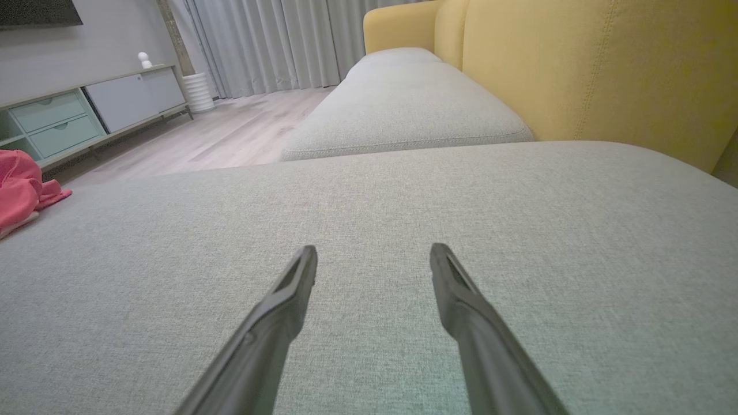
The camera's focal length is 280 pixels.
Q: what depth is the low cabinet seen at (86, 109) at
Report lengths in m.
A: 1.81
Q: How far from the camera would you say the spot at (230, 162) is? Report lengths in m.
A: 1.61
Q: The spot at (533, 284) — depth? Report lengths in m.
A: 0.19
